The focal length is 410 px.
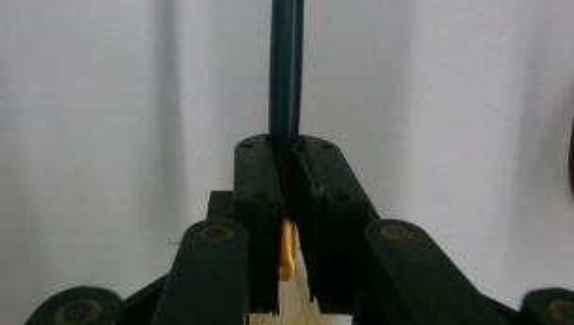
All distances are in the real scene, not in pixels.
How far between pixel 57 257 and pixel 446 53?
17.9 centimetres

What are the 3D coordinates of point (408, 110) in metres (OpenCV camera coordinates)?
(0.052, -0.023, 0.182)

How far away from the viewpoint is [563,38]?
0.20 metres

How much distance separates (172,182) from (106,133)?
0.102 ft

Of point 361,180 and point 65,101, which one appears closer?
point 65,101

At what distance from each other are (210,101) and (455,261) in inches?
5.76

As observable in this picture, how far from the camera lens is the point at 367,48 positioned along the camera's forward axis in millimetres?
167

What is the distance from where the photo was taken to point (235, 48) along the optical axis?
0.15 meters

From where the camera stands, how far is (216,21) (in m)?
0.15

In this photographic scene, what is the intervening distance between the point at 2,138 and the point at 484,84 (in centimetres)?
19.7

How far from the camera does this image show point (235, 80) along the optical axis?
0.15 metres

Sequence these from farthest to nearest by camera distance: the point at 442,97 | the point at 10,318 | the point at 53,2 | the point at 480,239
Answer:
the point at 480,239 > the point at 442,97 > the point at 10,318 > the point at 53,2

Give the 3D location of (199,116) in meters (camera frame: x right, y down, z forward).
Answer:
(-0.034, -0.018, 0.153)

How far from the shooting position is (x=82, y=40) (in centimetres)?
13.3

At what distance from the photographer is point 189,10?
142 mm

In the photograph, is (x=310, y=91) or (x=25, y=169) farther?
(x=310, y=91)

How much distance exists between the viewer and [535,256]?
0.23 m

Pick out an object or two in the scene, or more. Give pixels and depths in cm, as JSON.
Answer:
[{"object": "thin dark handle", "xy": [287, 33], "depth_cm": 8.3}]
